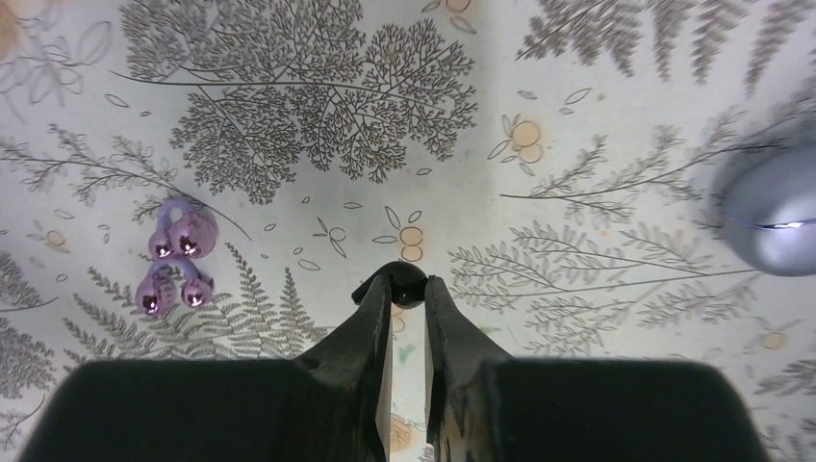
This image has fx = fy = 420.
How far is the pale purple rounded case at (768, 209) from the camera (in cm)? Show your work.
Actual span ≈ 4.2 cm
Edges: (768, 158), (768, 272)
Apparent span = 272 - 158 = 114 px
Depth = focal length * actual span / apparent span = 420 * 4.2 / 114 = 15.5 cm
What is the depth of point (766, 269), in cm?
15.4
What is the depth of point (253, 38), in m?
0.15
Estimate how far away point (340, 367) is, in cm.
7.2
